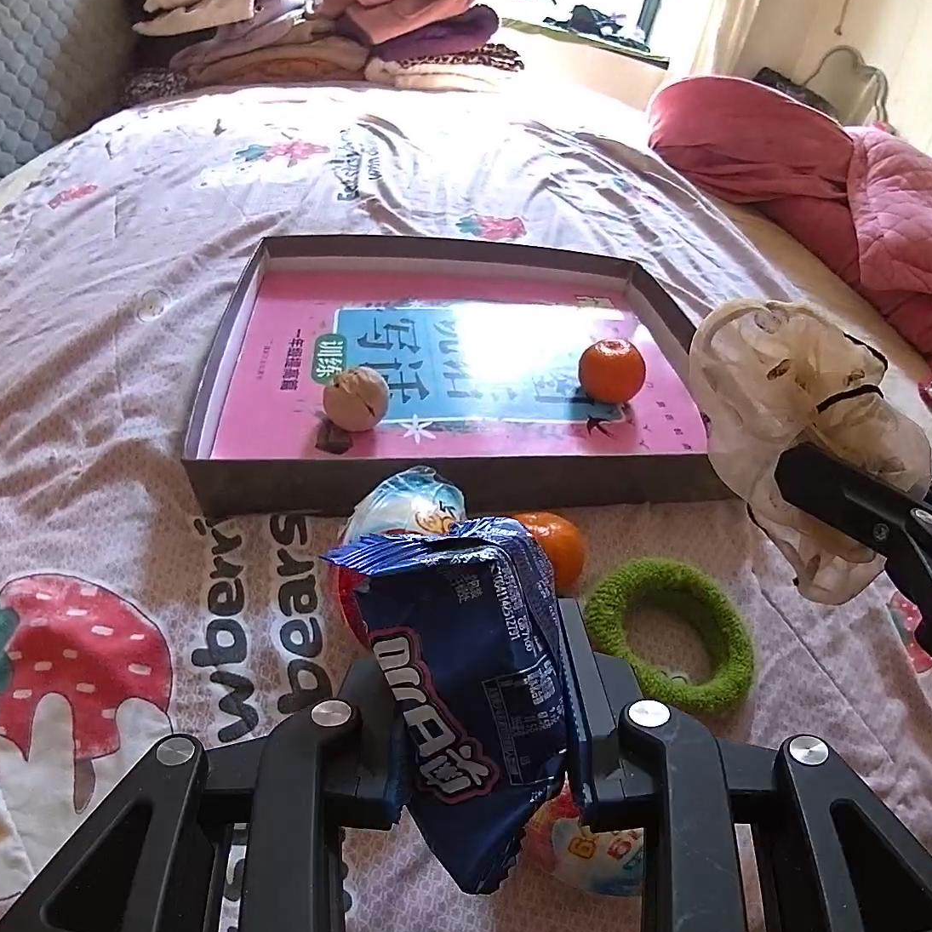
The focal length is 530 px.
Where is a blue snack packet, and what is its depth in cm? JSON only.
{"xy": [476, 677], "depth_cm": 8.0}
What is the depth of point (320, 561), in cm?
20.8
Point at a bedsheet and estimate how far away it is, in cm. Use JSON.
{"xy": [80, 371], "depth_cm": 24.3}
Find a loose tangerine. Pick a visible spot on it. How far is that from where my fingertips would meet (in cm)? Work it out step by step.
Where the fingertips would meet: at (495, 614), depth ~ 13.1 cm
Loose tangerine: at (561, 546), depth ~ 20.5 cm
Forward = object depth - fingertip depth = 20.5 - 13.1 = 7.4 cm
Right of the fingertips ~ 2.6 cm
Down from the fingertips ~ -0.8 cm
Straight-line distance = sqrt(forward**2 + right**2 + down**2) = sqrt(7.4**2 + 2.6**2 + (-0.8)**2) = 7.9 cm
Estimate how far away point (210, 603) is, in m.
0.184
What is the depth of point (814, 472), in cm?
13.0
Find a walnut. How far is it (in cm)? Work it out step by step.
Position in the image: (357, 398)
Edges: (356, 368), (356, 432)
Span in the image = 432 - 368 = 64 px
True span ~ 3.2 cm
Distance = focal length * true span / span in the image = 530 * 3.2 / 64 = 26.5 cm
